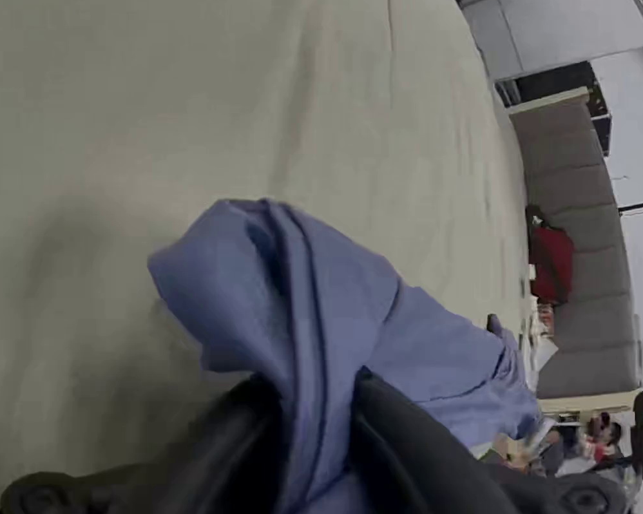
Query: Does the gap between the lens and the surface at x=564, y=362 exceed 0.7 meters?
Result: Yes
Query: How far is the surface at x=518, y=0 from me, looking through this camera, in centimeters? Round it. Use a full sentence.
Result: The surface at x=518, y=0 sits 244 centimeters from the camera.
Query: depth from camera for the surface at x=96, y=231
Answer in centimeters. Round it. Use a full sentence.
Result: Seen from the camera, the surface at x=96, y=231 lies at a depth of 11 centimeters.
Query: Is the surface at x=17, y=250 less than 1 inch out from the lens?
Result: No
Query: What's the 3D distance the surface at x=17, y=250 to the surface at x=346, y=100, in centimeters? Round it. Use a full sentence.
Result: As the crow flies, the surface at x=17, y=250 to the surface at x=346, y=100 is 23 centimeters.
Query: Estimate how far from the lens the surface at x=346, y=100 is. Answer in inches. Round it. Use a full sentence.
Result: The depth of the surface at x=346, y=100 is 10 inches.
